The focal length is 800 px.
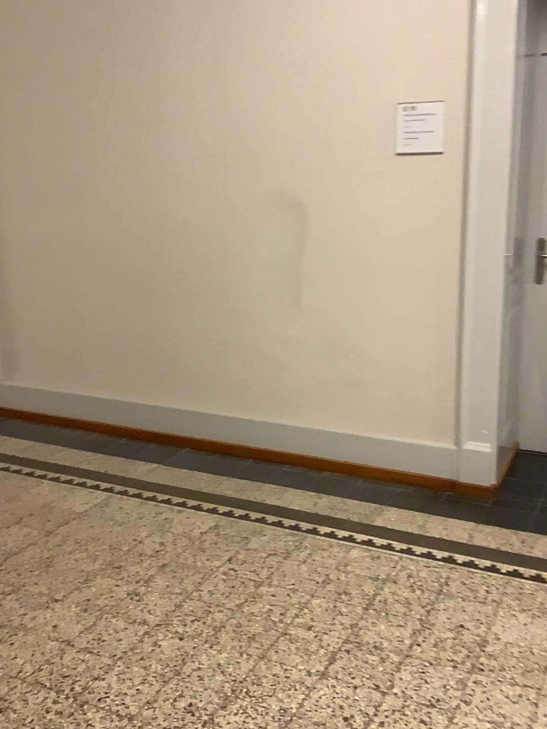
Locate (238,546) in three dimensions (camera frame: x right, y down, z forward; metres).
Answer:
(-0.14, 0.73, 3.25)

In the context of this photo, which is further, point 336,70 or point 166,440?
point 166,440

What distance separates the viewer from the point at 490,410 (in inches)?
143

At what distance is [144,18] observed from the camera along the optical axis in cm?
394

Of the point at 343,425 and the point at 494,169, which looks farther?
the point at 343,425

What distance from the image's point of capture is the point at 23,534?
132 inches

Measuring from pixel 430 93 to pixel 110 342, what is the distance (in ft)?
7.21

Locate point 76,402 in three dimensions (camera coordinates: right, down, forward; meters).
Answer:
(-1.14, 0.22, 4.65)

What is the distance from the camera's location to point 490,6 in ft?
10.5

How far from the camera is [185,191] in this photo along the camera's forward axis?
13.3 ft

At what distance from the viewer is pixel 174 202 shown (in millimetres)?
4100

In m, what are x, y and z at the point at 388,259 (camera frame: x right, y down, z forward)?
(0.53, -0.48, 3.66)

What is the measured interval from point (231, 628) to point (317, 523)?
85cm

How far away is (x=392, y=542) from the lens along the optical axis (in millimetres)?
3249

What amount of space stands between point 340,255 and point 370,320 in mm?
334

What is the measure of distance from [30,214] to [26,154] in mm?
337

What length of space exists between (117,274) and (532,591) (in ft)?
8.71

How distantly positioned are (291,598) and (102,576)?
719mm

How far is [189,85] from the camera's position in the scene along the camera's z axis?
12.8 feet

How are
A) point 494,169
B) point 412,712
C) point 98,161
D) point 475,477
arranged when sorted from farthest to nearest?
1. point 98,161
2. point 475,477
3. point 494,169
4. point 412,712

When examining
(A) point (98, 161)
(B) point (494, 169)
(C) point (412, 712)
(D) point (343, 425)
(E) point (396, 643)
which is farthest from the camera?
(A) point (98, 161)

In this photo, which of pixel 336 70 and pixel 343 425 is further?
pixel 343 425

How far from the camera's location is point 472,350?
11.7 feet
